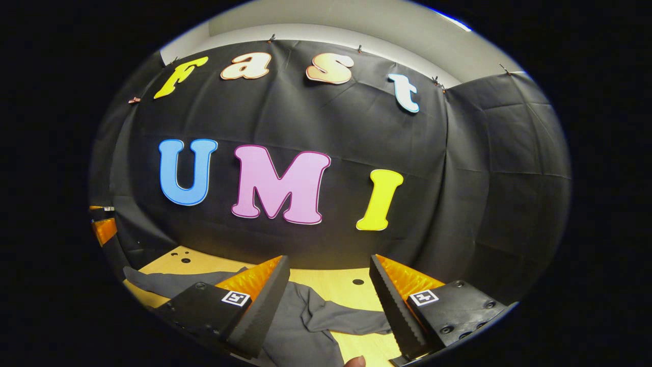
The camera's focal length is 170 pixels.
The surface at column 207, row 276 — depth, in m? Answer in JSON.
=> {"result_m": 0.45}
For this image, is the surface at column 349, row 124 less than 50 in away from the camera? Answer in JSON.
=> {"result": true}
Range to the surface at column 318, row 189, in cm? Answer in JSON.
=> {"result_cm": 61}
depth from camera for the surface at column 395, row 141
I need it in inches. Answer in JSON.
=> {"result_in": 26}
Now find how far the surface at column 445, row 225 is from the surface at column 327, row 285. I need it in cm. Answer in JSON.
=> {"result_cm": 66}
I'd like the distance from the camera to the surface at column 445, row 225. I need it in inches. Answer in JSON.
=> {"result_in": 26}
